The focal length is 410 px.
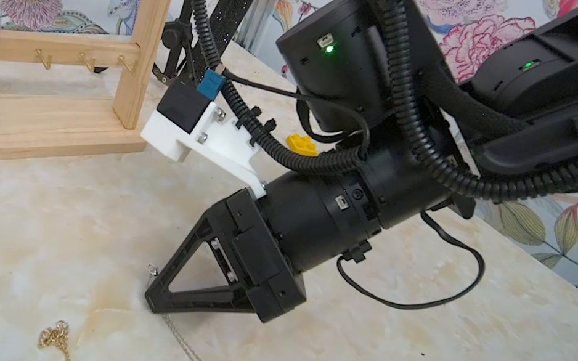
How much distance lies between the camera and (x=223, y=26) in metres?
0.529

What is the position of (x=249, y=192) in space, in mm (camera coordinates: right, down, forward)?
(-24, 6, 234)

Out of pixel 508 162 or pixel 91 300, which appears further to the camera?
pixel 91 300

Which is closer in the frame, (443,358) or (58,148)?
(58,148)

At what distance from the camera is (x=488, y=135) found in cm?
23.1

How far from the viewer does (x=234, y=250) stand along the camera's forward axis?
23.9cm

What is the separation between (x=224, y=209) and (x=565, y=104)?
0.537 feet

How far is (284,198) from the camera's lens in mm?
252

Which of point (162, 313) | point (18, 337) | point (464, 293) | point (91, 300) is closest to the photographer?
point (18, 337)

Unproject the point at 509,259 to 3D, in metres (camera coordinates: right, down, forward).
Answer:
(0.244, 0.086, 0.586)

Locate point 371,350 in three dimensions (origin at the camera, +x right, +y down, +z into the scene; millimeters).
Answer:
(58, 124, 359)

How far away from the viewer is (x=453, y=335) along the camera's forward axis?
42.3 cm

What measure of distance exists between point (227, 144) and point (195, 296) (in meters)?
0.095

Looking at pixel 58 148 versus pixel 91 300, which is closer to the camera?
pixel 91 300

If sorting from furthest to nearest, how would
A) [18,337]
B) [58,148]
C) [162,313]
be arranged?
[58,148] > [162,313] > [18,337]

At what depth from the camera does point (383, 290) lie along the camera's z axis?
0.427 m

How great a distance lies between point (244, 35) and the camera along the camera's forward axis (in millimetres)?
896

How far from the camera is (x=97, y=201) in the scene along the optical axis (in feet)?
1.091

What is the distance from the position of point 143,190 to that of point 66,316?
147 millimetres

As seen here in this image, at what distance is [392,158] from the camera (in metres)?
0.246

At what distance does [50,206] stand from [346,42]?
0.813 feet

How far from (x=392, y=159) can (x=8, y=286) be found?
24.5 cm

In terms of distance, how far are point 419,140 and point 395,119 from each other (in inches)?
1.00
